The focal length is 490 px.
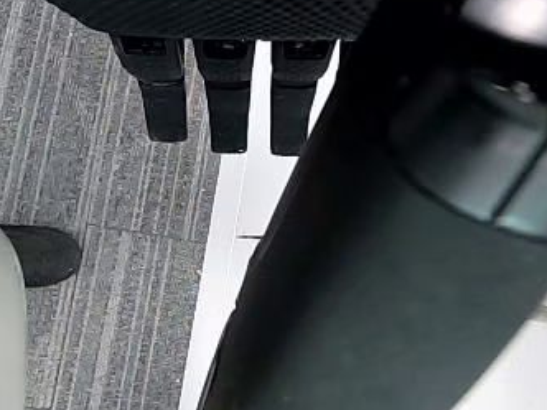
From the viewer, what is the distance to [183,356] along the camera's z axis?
0.65 metres

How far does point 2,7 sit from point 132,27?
615 mm

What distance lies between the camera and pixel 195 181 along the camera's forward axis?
2.192 ft

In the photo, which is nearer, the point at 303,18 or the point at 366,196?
the point at 366,196

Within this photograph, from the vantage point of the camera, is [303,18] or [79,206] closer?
[303,18]

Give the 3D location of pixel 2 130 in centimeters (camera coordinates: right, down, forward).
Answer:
(-32.1, -8.8, 56.9)

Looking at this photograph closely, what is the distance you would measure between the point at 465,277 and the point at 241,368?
0.108 ft

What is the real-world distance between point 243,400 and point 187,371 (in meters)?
0.61

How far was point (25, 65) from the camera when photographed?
22.92 inches

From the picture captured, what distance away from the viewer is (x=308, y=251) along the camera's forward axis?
5.6cm

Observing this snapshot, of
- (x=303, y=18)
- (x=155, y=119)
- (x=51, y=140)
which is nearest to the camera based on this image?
(x=303, y=18)

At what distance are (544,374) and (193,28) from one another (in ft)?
0.72

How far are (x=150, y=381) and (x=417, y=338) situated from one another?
0.63m

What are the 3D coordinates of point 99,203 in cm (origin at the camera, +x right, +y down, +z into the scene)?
(-21.9, -0.3, 61.2)

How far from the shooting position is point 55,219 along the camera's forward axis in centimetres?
59.0

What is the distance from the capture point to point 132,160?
63.5 centimetres

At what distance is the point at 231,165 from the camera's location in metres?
0.64

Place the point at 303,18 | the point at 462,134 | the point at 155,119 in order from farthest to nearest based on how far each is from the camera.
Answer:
the point at 155,119 → the point at 303,18 → the point at 462,134

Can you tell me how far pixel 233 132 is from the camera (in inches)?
6.21

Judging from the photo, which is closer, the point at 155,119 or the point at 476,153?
the point at 476,153

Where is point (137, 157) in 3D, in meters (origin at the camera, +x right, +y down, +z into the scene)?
(-0.178, -0.064, 0.638)

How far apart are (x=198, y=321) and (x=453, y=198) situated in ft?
2.04

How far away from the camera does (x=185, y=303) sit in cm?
65.5
